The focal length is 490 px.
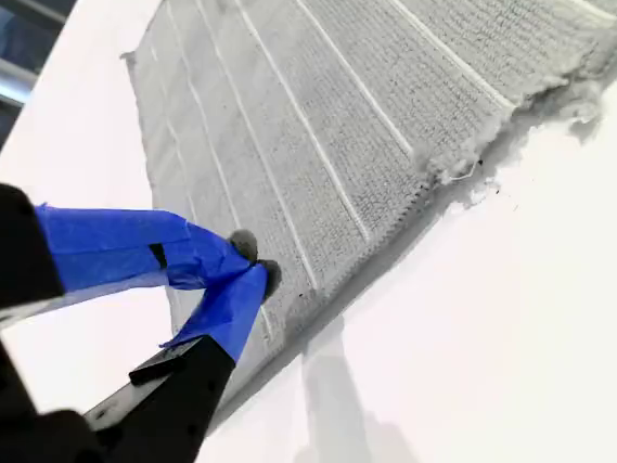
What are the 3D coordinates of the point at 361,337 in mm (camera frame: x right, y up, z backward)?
(15, -29, -136)

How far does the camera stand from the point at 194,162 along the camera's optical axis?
0.231m

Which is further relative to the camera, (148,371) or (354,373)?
(354,373)

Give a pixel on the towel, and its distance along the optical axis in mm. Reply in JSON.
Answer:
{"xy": [359, 68], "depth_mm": 160}

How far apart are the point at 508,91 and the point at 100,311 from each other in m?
0.233

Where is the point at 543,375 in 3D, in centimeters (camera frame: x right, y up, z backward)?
(4.7, -2.9, -10.1)

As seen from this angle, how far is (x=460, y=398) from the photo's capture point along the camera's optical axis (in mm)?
112

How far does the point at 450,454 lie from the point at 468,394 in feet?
0.046

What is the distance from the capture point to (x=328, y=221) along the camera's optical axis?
0.498 feet

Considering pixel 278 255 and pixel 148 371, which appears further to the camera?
pixel 278 255

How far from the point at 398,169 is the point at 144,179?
0.591ft

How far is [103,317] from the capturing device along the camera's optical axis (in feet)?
0.860

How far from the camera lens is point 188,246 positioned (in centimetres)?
10.7

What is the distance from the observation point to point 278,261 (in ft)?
0.540

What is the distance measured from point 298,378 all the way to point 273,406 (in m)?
0.014

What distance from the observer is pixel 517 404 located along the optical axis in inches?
4.06

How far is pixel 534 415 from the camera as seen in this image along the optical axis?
100 mm

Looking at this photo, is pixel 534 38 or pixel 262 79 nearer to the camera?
pixel 534 38
